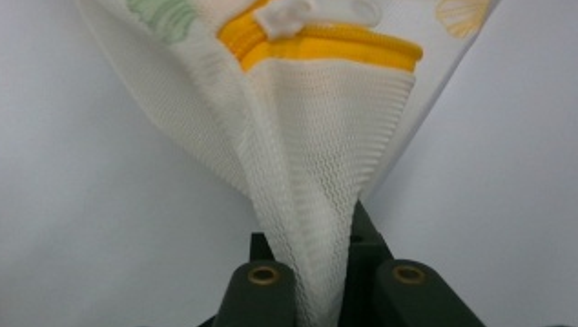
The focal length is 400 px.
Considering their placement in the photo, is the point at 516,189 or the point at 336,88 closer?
the point at 336,88

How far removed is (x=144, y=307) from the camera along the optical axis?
0.381 feet

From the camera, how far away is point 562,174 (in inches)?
5.56

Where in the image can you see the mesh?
[303,176]

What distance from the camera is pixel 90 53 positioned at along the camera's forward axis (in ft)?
0.498

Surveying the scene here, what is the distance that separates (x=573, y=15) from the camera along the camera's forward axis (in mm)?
172

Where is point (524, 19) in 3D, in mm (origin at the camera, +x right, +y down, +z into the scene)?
(98, -60, 169)

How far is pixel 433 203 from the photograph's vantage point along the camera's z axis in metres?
0.134

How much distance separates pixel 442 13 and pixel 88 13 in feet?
0.458

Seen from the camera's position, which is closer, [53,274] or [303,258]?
[303,258]

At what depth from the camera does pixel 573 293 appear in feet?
0.408

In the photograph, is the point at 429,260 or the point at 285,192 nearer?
the point at 285,192

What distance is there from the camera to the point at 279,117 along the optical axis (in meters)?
0.094

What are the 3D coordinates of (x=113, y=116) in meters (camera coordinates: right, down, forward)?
(-0.063, -0.017, 0.142)

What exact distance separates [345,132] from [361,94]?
0.51 inches

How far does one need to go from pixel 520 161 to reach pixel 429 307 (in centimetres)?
10.3

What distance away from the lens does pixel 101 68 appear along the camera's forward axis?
0.149m

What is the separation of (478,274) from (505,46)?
94 millimetres
